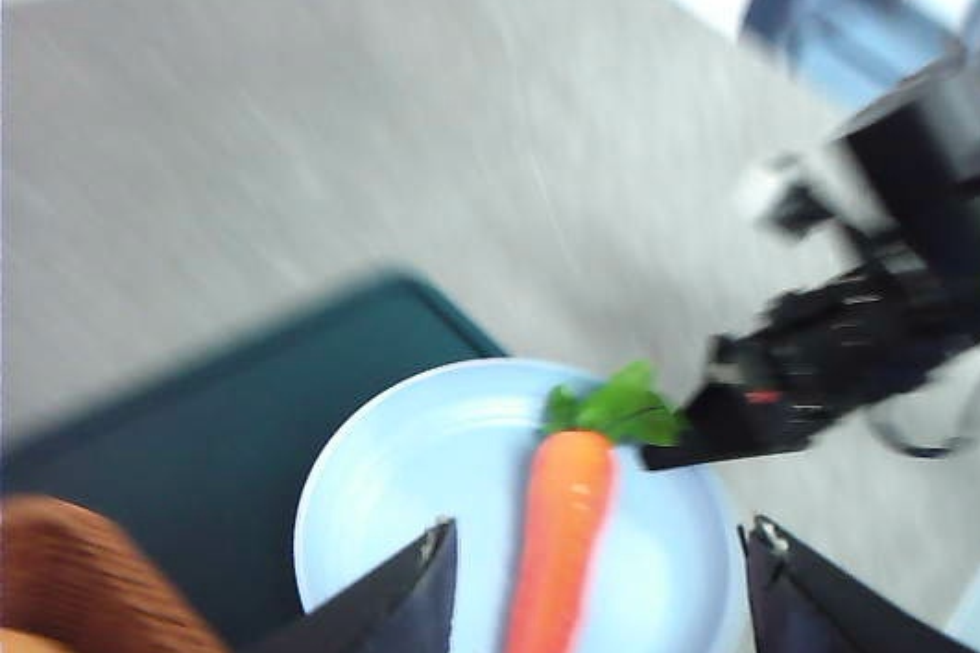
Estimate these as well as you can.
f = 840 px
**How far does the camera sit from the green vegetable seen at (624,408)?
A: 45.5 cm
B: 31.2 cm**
A

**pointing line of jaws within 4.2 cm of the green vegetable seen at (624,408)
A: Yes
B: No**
B

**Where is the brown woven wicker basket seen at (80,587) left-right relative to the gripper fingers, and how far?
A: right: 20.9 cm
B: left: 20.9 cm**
B

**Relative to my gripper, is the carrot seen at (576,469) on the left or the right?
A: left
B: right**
A

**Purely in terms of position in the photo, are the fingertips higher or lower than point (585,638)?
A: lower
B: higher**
B

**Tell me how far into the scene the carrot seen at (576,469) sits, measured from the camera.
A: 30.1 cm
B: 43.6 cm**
B

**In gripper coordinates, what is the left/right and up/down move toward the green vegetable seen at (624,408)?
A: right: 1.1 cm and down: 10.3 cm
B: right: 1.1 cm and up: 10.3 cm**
A

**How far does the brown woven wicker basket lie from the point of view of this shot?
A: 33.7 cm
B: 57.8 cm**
A

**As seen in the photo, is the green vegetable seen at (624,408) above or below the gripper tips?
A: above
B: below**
A

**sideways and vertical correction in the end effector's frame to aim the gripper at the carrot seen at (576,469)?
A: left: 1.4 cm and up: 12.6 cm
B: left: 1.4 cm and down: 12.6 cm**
B

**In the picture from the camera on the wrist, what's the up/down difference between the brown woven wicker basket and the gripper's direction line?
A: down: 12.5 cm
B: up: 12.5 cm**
A

